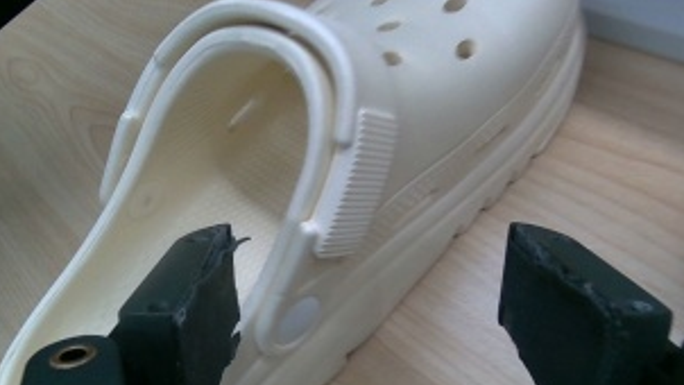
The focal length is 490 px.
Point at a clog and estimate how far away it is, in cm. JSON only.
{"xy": [361, 132], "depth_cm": 11.3}
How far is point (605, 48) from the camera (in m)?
0.213
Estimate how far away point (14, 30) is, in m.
0.370
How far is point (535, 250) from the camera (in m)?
0.089
